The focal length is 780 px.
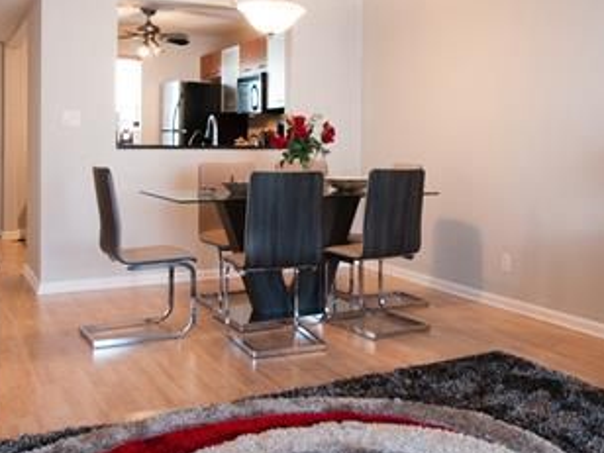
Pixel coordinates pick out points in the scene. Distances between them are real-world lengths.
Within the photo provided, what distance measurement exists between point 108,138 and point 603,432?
414cm

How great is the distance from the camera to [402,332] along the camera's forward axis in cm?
438

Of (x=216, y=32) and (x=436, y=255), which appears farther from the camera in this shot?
(x=216, y=32)

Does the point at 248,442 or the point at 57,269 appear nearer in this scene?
the point at 248,442

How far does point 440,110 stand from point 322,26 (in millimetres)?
1450

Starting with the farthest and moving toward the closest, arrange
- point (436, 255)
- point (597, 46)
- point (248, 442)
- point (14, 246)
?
1. point (14, 246)
2. point (436, 255)
3. point (597, 46)
4. point (248, 442)

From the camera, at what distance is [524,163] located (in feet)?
15.5

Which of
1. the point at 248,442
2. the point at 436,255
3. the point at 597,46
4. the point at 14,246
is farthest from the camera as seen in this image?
the point at 14,246

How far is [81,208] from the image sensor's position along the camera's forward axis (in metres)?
5.78

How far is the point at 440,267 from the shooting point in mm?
5700

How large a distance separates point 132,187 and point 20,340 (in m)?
1.80

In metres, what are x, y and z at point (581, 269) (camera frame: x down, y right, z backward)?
(0.24, 1.58, -4.31)

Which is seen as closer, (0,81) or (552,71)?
(552,71)

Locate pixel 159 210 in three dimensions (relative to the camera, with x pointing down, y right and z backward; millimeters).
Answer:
(-142, -1053, -6135)

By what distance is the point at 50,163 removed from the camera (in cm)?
571

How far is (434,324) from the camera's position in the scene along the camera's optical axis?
4.62 m

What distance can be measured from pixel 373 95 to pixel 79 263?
8.52ft

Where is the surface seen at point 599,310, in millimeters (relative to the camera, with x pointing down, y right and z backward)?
(458, 1634, -4204)

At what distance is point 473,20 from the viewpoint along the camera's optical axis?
5.12 m

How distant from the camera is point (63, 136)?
18.7 ft

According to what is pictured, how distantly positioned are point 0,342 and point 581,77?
136 inches

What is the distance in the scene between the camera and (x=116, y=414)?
10.4 feet

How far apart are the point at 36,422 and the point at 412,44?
3.87 meters
